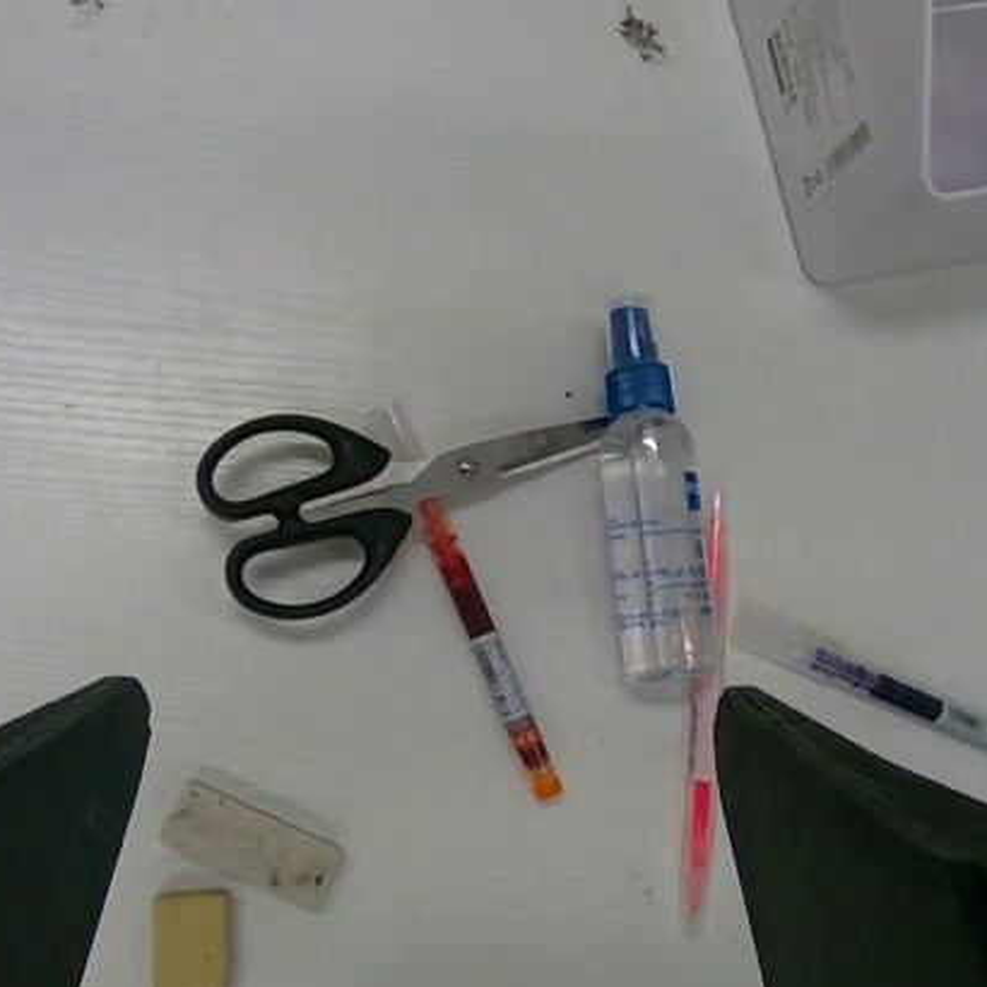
Query: If the white eraser at 215,829 were pushed to the left in the image, would it end up nearer the photo's centre?
[a] no [b] yes
Result: a
Query: Leave the rightmost of the two items and take the other. Which one gets taken, the white eraser at 215,829 or the blue cap at 639,383?
[a] the white eraser [b] the blue cap
Result: a
Query: Seen from the camera, does reaching the blue cap at 639,383 from its right put the hand between the black-handled scissors at 359,504 and the blue cap at 639,383?
[a] no [b] yes
Result: a
